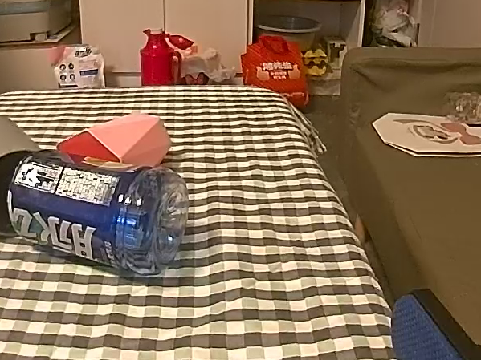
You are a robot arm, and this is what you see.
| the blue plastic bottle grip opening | 0.061 m |
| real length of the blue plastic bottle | 0.121 m |
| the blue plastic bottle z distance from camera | 0.291 m |
